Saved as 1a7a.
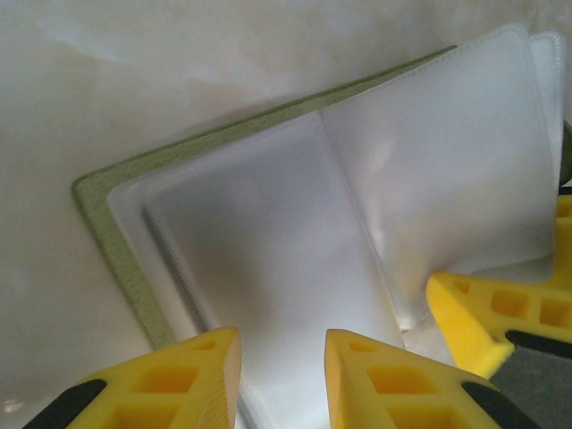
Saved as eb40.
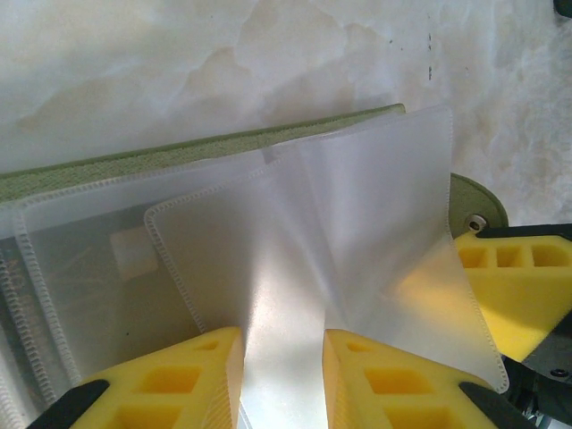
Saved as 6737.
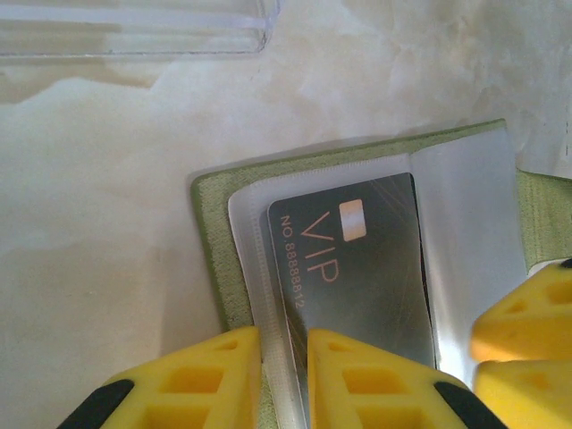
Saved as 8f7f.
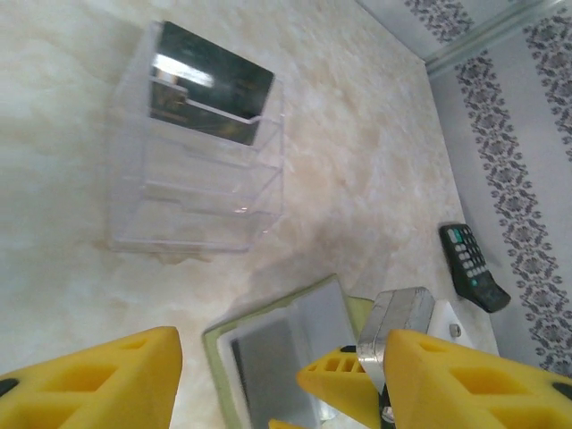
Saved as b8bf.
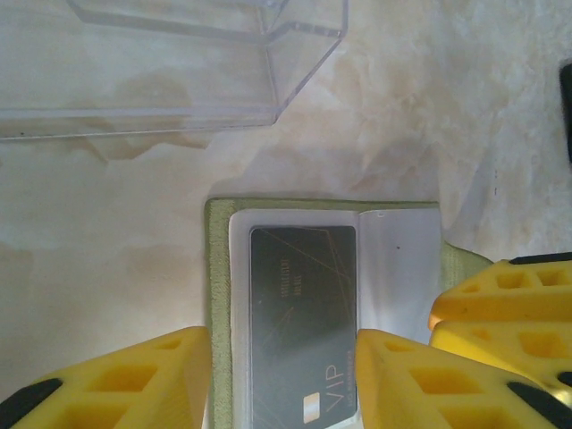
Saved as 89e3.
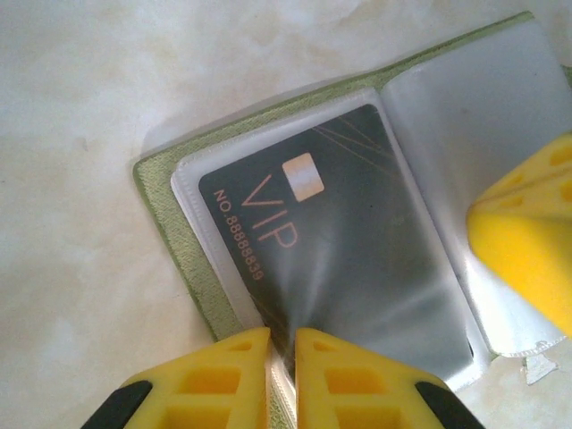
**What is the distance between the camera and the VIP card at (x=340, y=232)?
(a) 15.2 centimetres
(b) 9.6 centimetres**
b

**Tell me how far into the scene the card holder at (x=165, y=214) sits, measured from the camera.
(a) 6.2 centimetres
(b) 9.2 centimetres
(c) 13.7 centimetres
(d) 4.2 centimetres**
b

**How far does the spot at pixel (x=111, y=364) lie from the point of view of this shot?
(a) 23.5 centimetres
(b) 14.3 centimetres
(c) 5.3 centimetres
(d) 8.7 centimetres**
d

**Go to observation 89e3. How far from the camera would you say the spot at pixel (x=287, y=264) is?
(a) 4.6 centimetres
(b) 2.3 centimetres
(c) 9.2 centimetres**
c

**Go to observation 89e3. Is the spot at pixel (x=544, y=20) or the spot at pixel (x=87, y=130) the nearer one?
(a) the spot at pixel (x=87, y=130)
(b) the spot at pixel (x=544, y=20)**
a

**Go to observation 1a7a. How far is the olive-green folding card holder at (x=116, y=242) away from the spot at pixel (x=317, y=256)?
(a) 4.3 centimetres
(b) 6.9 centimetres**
b

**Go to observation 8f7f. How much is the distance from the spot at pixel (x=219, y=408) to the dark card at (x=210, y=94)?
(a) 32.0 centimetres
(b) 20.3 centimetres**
b

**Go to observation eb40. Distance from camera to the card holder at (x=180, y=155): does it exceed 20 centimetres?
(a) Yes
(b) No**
b

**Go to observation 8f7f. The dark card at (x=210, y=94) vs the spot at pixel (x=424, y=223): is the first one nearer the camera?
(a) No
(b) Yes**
b

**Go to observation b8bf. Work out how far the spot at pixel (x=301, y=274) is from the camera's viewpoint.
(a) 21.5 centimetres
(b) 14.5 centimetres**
b

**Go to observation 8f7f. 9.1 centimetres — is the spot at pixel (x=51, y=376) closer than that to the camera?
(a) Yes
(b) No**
a

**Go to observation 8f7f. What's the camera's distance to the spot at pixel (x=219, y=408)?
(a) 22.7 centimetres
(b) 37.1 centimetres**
a

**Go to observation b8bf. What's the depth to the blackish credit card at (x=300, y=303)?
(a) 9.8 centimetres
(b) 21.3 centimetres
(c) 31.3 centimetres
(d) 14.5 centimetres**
d

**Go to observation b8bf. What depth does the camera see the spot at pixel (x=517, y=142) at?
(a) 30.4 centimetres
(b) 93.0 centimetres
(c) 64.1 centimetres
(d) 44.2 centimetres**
a

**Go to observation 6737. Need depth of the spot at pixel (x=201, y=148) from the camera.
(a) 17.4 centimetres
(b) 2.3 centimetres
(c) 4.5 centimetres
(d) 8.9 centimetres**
d

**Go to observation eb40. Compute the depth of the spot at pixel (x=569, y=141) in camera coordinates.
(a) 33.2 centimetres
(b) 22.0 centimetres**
a

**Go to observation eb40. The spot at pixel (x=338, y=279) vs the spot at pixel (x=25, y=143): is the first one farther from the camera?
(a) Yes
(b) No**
a

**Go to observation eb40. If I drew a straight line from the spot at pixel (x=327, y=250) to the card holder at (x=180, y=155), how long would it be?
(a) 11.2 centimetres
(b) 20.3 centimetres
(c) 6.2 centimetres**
c

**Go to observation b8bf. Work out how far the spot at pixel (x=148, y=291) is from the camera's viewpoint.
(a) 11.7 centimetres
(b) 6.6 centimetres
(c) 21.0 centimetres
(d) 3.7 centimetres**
a

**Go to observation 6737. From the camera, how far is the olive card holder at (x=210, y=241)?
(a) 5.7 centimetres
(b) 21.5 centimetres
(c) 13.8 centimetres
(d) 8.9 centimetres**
d

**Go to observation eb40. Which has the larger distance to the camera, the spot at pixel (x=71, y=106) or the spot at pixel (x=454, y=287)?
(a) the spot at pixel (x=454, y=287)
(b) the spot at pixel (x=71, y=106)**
a

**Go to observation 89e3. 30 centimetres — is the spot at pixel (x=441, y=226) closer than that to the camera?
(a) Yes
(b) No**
a

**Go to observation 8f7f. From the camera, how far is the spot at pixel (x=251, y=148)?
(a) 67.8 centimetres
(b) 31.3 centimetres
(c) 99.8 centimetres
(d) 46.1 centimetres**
b

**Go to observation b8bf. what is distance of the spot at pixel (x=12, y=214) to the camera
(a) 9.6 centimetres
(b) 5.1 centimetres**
a

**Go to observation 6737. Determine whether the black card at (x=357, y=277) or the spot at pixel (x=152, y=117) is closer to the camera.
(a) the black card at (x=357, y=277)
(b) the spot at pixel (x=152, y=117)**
b

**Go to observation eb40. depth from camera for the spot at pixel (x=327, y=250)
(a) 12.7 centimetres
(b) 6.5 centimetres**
a

